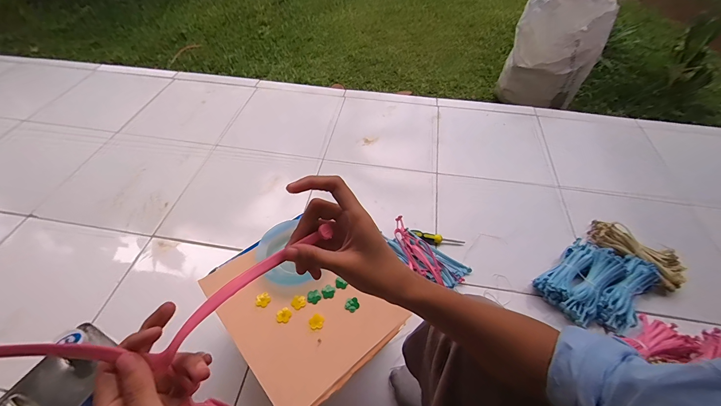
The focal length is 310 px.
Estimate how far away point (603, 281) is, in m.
0.730
